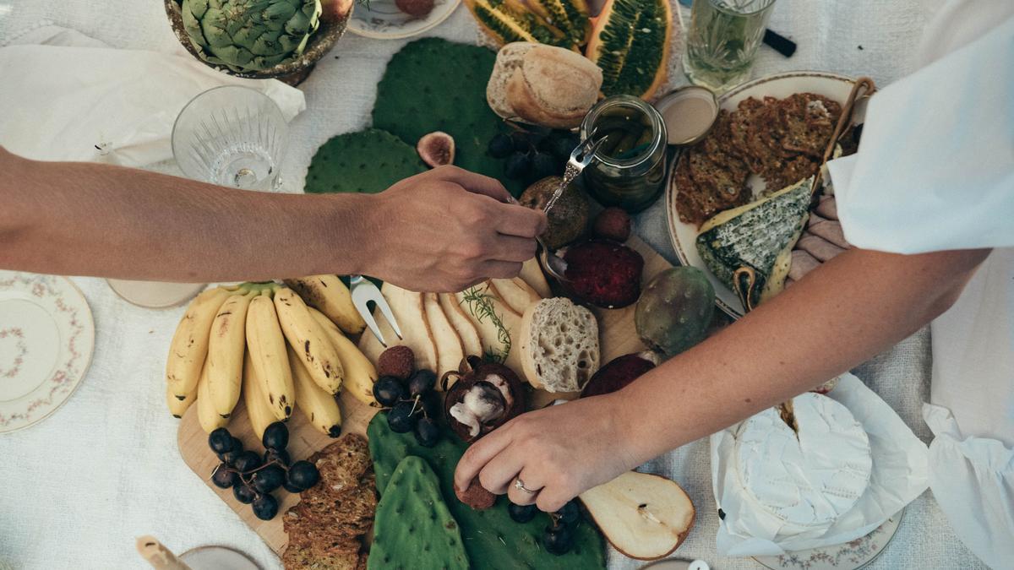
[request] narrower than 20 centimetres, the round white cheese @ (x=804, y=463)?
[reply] yes
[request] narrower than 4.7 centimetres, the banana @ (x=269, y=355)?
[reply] yes
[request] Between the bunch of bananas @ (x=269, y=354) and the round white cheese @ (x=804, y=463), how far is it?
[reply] The distance is about 45.6 centimetres.
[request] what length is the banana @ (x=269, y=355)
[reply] Roughly 10.8 centimetres at its longest.
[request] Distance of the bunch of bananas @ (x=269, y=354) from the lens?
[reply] About 82.2 centimetres.
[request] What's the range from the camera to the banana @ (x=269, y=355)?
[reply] Its depth is about 82.2 centimetres.
